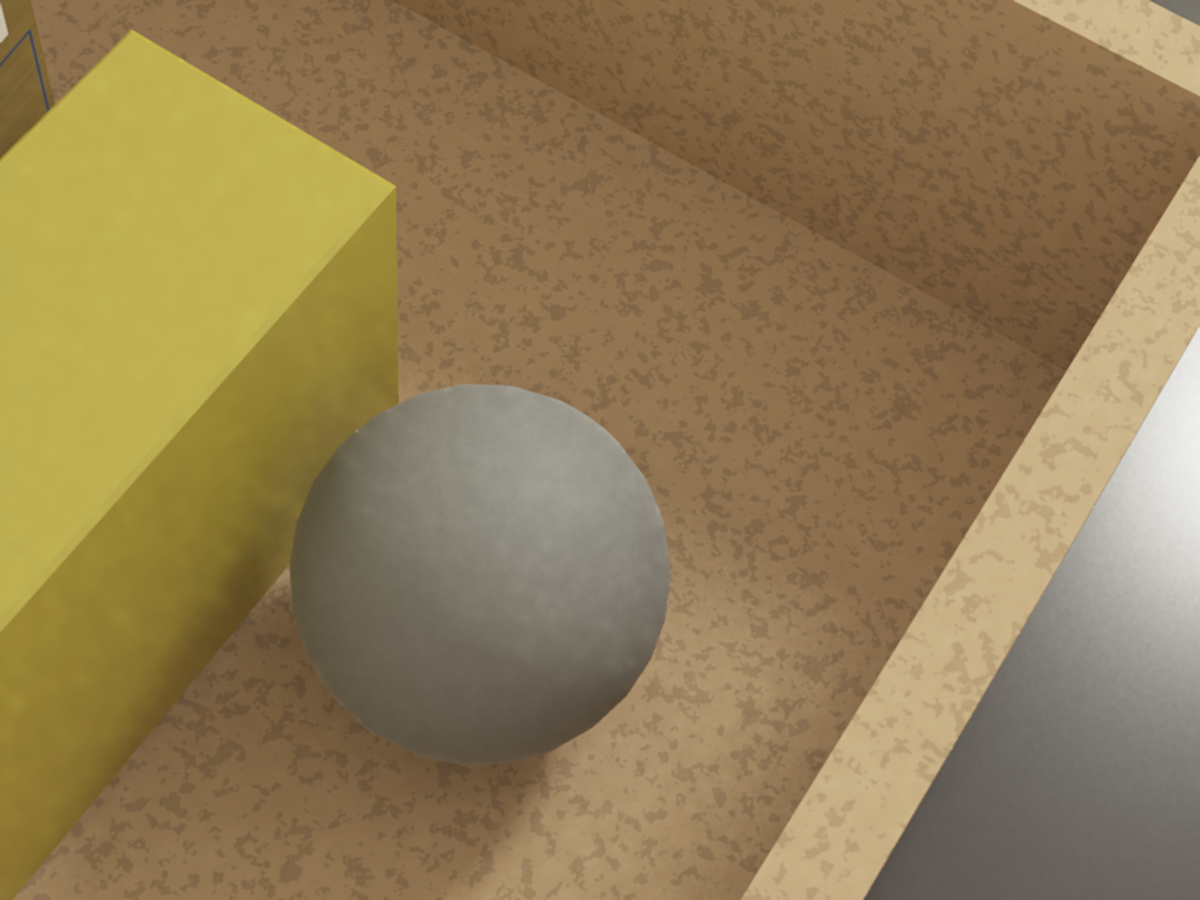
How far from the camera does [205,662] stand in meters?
0.324

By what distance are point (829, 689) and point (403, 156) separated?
117 millimetres

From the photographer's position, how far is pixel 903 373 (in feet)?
1.180

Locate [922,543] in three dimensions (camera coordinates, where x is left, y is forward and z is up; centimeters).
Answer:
(-5.0, 34.5, -1.5)

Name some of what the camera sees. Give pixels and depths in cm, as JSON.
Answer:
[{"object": "ball", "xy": [479, 574], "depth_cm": 28.1}]

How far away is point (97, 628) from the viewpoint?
28.0cm

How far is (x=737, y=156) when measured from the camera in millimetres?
368

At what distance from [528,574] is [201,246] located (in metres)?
0.059

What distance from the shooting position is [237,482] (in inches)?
11.67

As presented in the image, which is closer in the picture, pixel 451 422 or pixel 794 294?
pixel 451 422

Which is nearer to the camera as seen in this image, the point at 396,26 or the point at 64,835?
the point at 64,835

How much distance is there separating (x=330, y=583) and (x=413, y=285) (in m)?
0.085

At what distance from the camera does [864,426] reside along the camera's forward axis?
1.162 ft

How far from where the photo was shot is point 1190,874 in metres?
0.326

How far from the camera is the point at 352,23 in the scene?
386 mm

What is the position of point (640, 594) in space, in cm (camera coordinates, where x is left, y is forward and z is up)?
(-0.5, 29.3, -1.9)

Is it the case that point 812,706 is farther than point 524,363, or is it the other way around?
point 524,363

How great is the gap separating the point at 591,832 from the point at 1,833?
8.3cm
